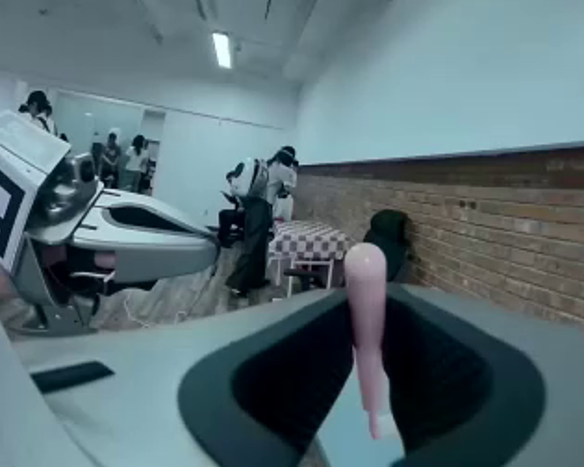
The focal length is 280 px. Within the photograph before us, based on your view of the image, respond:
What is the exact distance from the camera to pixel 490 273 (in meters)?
0.983

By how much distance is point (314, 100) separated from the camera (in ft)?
11.900

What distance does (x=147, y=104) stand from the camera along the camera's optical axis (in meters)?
4.552

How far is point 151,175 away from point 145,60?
6.788 feet

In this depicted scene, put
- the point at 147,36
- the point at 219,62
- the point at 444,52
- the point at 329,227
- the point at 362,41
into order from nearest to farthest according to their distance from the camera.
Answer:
1. the point at 444,52
2. the point at 362,41
3. the point at 329,227
4. the point at 219,62
5. the point at 147,36

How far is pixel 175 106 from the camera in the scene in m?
4.618

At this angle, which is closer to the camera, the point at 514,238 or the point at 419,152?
the point at 514,238

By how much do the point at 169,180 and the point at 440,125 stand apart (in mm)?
4749

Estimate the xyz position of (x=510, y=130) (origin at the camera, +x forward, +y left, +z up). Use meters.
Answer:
(0.697, -0.723, 0.305)

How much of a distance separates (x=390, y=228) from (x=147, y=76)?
506.3 cm

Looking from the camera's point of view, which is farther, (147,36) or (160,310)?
(147,36)

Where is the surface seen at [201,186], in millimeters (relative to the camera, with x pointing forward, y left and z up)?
(4960, 1600, 764)

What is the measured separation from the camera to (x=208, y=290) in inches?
113.49

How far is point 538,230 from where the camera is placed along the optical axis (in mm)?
749

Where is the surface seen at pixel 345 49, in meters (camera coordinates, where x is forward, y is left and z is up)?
(2.432, -0.487, 1.894)

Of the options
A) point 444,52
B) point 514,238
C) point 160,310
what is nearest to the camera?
point 514,238

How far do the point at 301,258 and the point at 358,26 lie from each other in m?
2.223

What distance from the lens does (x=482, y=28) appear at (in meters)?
0.729

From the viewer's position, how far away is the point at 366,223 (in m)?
2.156

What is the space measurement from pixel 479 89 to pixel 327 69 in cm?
275.6

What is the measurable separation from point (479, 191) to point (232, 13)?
9.165 feet

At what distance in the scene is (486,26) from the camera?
0.708 metres

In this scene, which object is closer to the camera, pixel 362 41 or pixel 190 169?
pixel 362 41
